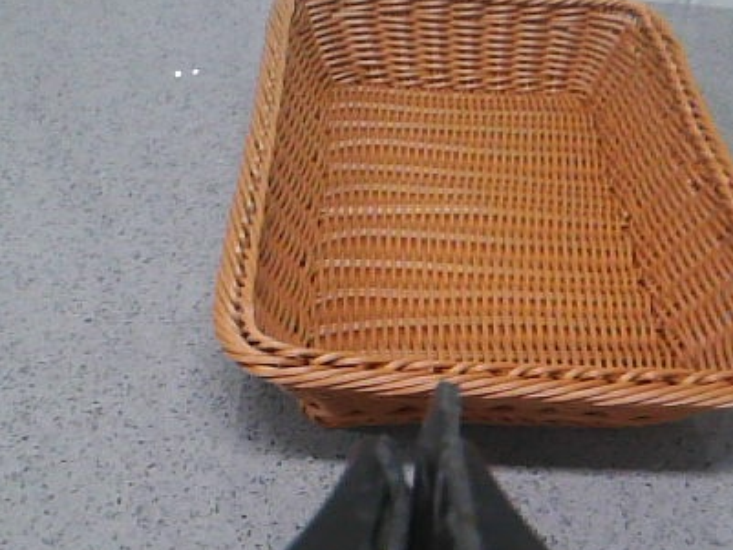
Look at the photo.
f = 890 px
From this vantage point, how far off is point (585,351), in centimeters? About 41.1 centimeters.
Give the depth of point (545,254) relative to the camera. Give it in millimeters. 464 millimeters.
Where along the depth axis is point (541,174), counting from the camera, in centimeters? Maybe 52.3 centimeters.
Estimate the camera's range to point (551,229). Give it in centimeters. 48.1 centimeters, roughly.
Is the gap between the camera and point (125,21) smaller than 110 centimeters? yes
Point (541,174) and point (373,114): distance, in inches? Around 4.5 inches, point to point.
